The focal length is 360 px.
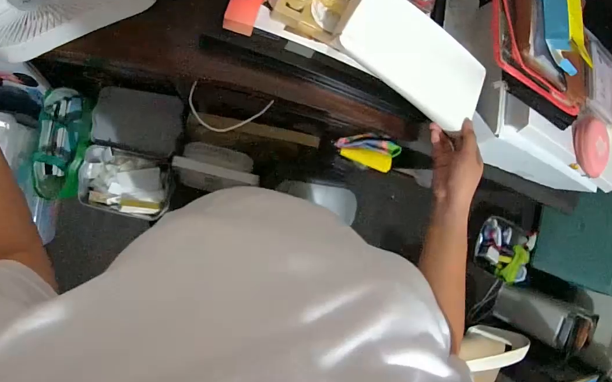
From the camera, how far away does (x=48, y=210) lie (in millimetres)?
951

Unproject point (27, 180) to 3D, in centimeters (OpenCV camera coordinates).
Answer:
(-77.6, -2.8, 78.6)

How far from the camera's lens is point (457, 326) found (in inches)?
16.00

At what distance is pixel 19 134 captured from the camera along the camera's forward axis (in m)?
0.702

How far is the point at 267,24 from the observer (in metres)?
0.459

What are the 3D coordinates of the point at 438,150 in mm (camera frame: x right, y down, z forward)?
(190, -56, 483)

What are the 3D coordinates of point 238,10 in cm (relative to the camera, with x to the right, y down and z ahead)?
(-7.7, -22.9, 40.7)

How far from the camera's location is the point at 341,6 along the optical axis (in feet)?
1.466

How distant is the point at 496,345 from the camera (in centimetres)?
112.1

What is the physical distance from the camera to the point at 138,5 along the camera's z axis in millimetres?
408

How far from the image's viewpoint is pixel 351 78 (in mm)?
505

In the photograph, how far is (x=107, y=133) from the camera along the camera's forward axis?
0.900m
